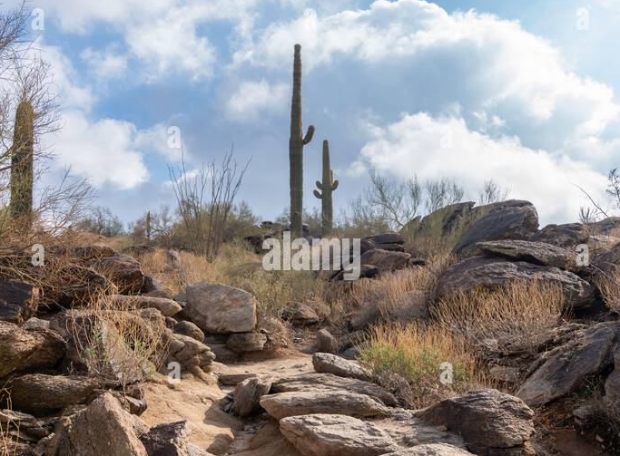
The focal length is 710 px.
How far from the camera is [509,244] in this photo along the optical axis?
1136 centimetres

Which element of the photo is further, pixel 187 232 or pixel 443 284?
pixel 187 232

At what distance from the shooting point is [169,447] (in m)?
4.72

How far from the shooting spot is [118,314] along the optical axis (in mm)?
7185

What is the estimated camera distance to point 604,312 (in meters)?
9.78

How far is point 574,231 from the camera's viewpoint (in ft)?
43.4

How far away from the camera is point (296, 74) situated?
1909cm

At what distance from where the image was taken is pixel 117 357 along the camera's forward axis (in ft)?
20.9

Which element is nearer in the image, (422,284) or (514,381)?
(514,381)

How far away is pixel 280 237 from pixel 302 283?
514 centimetres

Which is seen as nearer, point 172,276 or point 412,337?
point 412,337

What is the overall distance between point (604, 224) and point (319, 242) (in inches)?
274

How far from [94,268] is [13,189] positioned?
157 cm

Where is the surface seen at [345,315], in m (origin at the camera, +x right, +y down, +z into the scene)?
(0.63, 1.56, 12.48)

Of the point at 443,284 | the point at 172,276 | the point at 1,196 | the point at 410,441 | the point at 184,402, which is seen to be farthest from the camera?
the point at 172,276

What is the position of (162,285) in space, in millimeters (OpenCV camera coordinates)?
(-2570, 1011, 12325)

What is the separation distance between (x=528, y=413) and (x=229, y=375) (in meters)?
4.01

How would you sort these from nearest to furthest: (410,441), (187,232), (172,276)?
1. (410,441)
2. (172,276)
3. (187,232)

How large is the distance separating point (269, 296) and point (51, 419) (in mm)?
7416

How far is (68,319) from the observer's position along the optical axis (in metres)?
6.68

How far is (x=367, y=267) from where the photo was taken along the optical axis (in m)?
14.3

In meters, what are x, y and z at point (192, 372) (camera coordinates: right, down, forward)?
(-1.43, 1.77, 8.51)

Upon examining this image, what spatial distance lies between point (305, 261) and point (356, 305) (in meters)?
2.76
